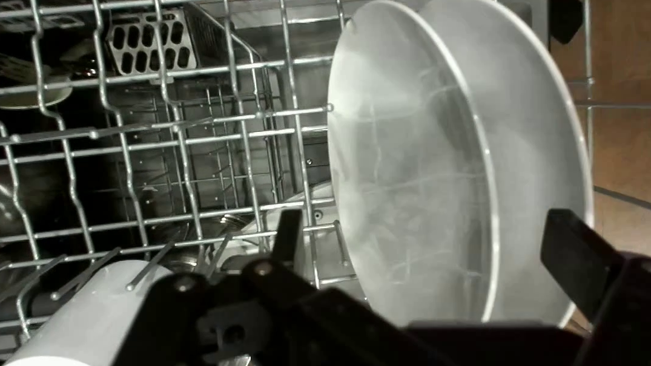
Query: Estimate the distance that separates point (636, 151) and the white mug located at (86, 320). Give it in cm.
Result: roughly 109.0 centimetres
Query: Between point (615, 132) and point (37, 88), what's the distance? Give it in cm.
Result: roughly 104.9 centimetres
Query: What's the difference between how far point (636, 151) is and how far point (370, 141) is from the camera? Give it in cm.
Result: roughly 66.0 centimetres
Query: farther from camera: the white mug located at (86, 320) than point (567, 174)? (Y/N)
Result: Y
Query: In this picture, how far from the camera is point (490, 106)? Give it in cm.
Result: roughly 20.9 centimetres
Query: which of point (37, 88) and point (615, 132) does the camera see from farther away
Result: point (615, 132)
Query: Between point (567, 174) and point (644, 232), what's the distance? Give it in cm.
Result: roughly 103.9 centimetres
